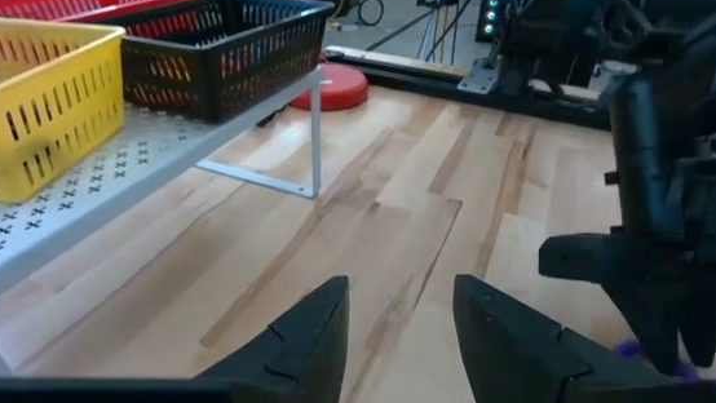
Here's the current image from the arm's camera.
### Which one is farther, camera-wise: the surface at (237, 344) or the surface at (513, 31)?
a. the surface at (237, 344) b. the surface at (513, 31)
b. the surface at (513, 31)

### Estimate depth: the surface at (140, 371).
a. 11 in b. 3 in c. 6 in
a. 11 in

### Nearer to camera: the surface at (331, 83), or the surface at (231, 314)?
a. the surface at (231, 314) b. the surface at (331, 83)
a. the surface at (231, 314)

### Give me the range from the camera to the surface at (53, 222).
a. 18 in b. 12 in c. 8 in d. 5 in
c. 8 in

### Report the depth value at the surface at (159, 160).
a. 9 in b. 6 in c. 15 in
a. 9 in

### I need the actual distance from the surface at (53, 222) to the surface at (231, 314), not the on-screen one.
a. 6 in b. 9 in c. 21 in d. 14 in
a. 6 in

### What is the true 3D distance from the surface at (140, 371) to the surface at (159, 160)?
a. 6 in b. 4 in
a. 6 in

